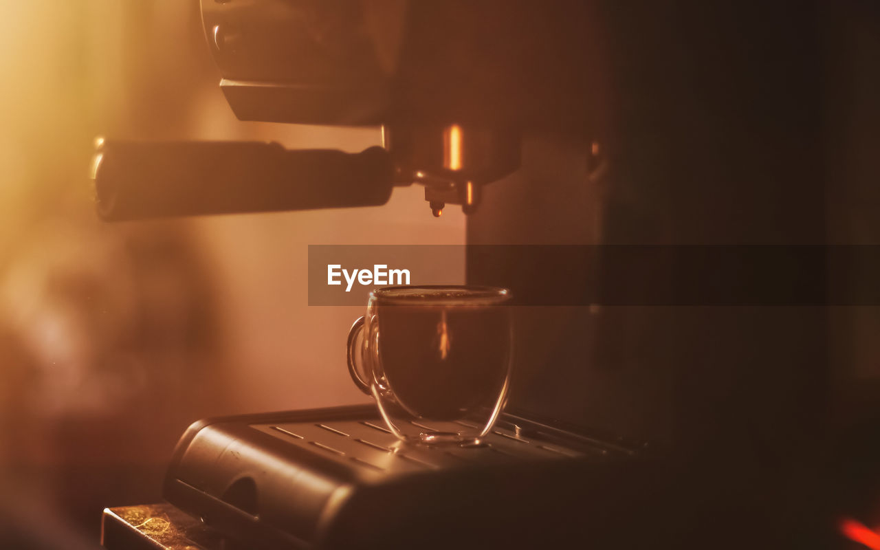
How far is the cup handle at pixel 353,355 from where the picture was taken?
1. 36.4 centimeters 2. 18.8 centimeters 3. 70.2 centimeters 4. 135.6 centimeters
3. 70.2 centimeters
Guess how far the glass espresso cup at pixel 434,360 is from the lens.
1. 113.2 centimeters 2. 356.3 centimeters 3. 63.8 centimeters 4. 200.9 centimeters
3. 63.8 centimeters
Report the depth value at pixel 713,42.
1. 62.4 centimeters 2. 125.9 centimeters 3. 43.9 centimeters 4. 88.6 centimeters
1. 62.4 centimeters
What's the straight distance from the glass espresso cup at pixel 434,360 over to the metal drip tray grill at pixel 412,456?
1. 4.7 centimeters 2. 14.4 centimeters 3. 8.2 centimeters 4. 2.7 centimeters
1. 4.7 centimeters
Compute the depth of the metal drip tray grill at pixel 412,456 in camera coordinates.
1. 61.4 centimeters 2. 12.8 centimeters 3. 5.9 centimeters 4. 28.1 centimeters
1. 61.4 centimeters
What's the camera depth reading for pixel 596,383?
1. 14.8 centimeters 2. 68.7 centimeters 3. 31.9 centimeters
2. 68.7 centimeters
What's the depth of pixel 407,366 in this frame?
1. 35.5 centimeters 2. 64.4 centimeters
2. 64.4 centimeters
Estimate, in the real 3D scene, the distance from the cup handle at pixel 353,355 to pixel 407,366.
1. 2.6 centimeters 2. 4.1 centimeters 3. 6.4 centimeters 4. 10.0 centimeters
3. 6.4 centimeters
